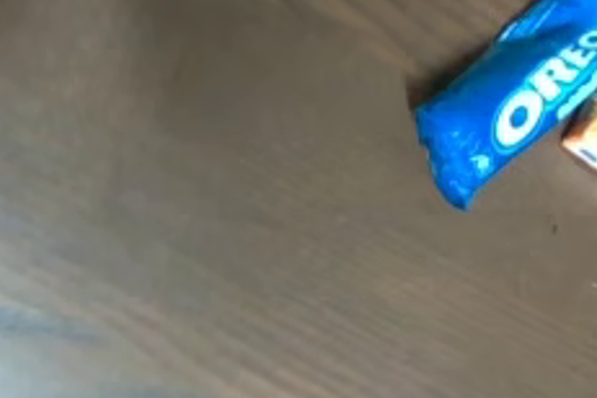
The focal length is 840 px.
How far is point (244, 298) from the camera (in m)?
0.396
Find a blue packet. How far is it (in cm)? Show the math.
Position in the image: (564, 45)
Edges: (522, 13), (594, 95)
Size in pixels = √((594 - 522)² + (95 - 13)²) = 109 px
Actual size ≈ 5.6 cm
Depth = focal length × actual size / size in pixels = 840 × 5.6 / 109 = 43.2 cm
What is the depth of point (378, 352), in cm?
40.9
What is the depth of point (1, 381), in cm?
36.7
